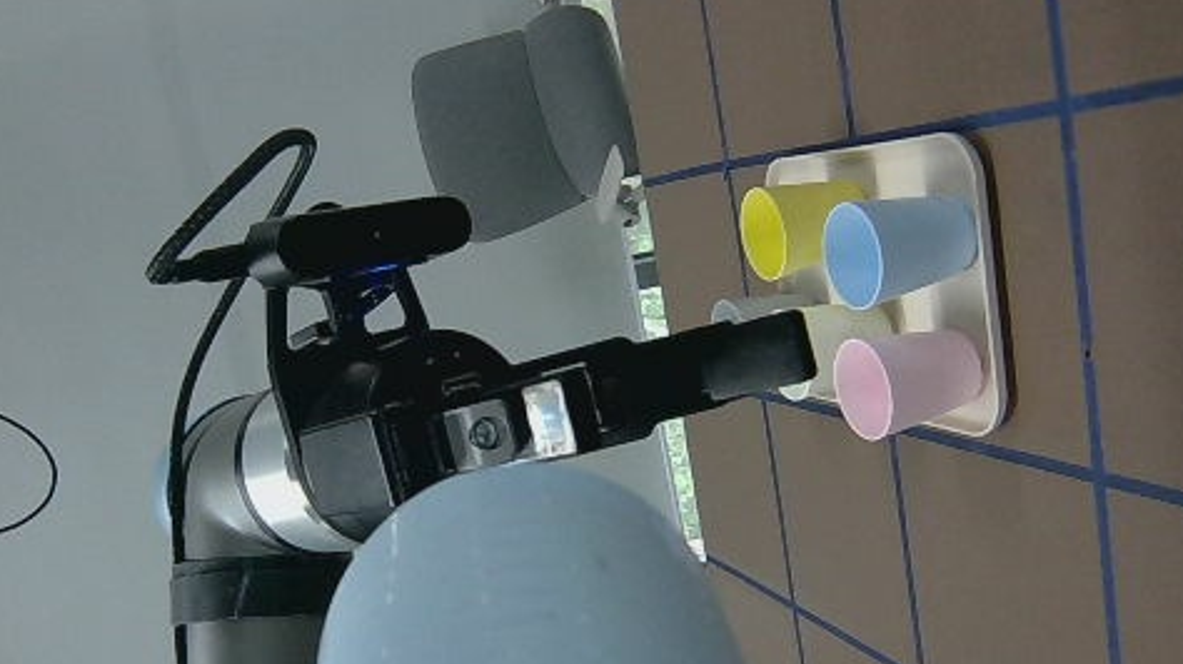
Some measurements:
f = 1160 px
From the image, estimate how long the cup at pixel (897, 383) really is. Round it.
At full length, the cup at pixel (897, 383) measures close to 10 cm.
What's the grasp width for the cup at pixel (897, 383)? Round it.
The real-world width of the cup at pixel (897, 383) is close to 6 cm.
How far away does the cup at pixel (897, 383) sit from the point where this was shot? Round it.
The cup at pixel (897, 383) lies at roughly 81 cm from the camera.
